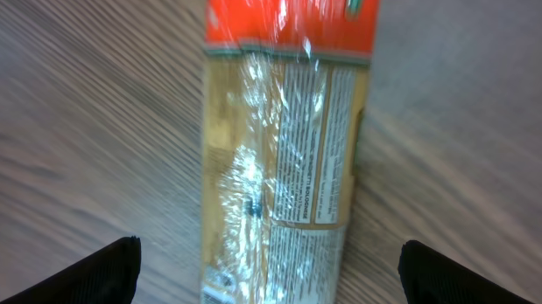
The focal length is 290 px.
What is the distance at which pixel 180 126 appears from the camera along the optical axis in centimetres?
17.6

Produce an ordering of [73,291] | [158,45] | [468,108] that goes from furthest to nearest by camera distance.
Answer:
[158,45] > [468,108] > [73,291]

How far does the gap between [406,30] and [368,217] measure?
0.343 ft

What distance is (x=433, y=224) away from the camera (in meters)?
0.16

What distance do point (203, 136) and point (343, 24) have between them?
0.336 ft

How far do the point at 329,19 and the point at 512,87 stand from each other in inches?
4.06

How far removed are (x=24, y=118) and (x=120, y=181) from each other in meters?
0.08

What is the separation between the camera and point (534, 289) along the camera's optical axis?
160 mm

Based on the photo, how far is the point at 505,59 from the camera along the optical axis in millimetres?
138

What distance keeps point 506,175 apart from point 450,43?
76mm

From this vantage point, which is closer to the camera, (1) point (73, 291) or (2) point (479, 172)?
(1) point (73, 291)

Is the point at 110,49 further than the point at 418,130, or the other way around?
the point at 110,49

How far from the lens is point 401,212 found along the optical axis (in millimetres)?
163

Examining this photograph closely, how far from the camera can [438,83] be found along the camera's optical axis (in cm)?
14.5

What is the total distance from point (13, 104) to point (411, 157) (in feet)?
0.85

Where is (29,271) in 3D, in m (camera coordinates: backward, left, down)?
(-0.226, 0.193, 0.096)

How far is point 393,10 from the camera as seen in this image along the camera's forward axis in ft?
0.46

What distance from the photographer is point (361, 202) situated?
16.6 cm

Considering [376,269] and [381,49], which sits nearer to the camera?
[381,49]

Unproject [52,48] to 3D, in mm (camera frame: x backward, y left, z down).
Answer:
(-179, 140, -66)

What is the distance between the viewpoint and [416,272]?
0.277ft

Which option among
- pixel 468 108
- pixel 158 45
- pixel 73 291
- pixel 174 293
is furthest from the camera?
pixel 174 293

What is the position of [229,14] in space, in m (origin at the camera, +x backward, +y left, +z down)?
(-0.116, 0.017, -0.057)
